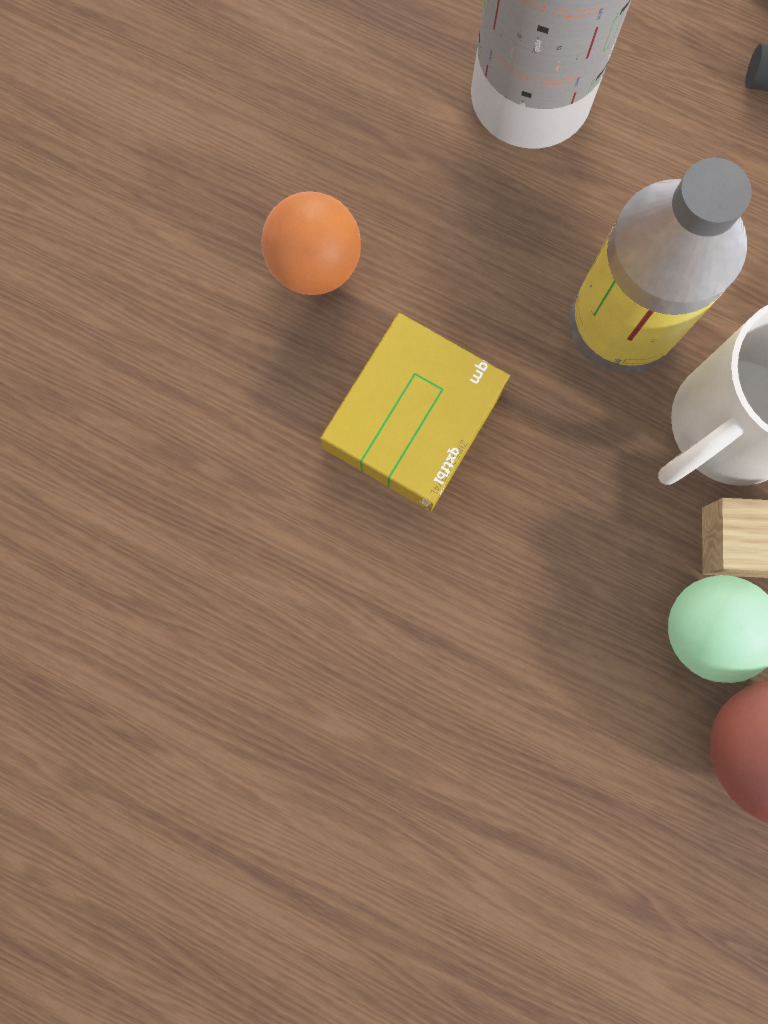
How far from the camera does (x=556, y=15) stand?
44.0 cm

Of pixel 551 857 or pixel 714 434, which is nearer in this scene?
pixel 714 434

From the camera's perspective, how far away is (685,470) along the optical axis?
45.1 cm

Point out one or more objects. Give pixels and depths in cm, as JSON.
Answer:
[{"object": "ball", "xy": [721, 628], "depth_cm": 45.0}, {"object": "bottle", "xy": [662, 266], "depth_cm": 41.4}]

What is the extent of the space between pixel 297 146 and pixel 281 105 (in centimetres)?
3.0

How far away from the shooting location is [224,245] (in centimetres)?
54.2

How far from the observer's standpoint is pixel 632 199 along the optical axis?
431mm

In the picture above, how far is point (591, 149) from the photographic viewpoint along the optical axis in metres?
0.553

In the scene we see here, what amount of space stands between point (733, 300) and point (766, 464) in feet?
0.409

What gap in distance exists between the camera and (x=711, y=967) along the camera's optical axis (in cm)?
47.5

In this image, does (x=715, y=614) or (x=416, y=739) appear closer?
(x=715, y=614)

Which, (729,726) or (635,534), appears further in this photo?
(635,534)

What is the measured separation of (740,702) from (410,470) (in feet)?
0.683

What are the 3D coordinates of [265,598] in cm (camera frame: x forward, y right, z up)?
(50.7, -6.7, -4.9)

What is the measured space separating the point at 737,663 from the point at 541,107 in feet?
1.070

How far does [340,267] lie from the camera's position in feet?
1.633

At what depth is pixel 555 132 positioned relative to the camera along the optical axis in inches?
21.21

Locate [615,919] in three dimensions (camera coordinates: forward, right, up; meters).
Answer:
(0.479, 0.124, -0.218)
